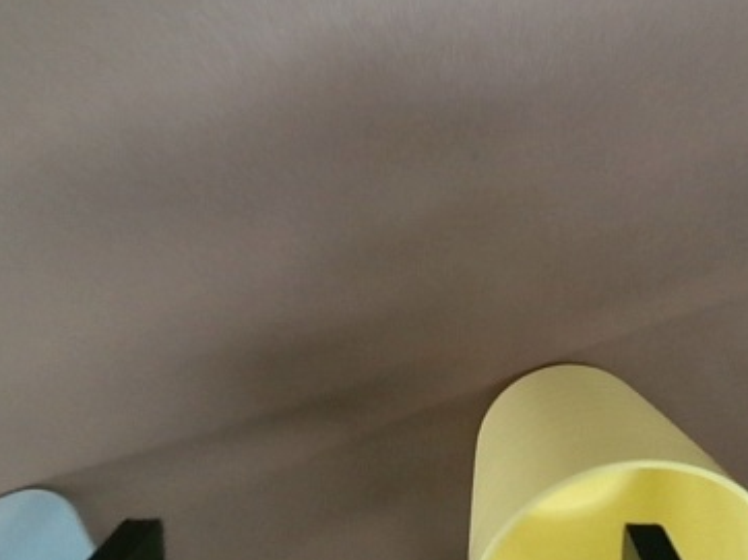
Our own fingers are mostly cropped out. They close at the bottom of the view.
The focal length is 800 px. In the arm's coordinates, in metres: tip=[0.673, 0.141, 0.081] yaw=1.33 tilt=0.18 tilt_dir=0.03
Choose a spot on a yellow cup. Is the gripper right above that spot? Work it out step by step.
Yellow cup: pixel (579, 459)
Where the gripper would land: (399, 358)
Offset right in the image ≈ 0.042 m
Offset up in the image ≈ 0.005 m (measured parallel to the ground, though from here the point appears below the landing spot)
Image right, in the arm's axes = (cos(yaw), sin(yaw)) = (cos(1.33), sin(1.33)) = (0.238, 0.971)
Image up, in the arm's axes = (-sin(yaw), cos(yaw)) = (-0.971, 0.238)
Move = offset right × image right + offset up × image up = 0.042 × (0.238, 0.971) + 0.005 × (-0.971, 0.238) = (0.005, 0.042) m
New position = tip + move = (0.673, 0.141) + (0.005, 0.042) = (0.678, 0.183) m
Length of the move = √(0.005² + 0.042²) = 0.042 m
Lined up (within 0.02 m)? 0.042 ≥ 0.02, so no
